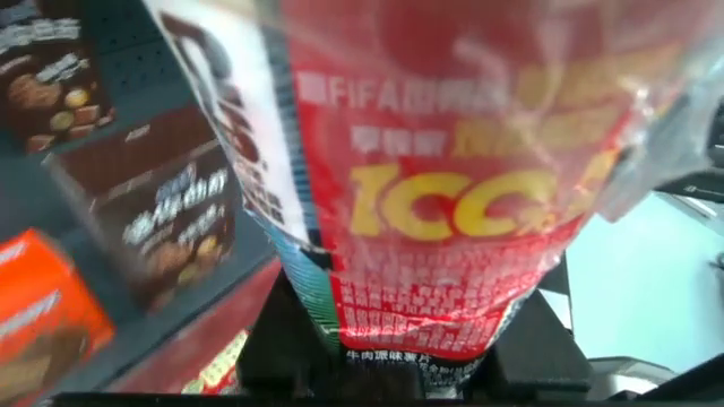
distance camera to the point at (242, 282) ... 13.2 inches
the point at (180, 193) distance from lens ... 9.2 inches
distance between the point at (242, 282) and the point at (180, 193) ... 5.0 inches
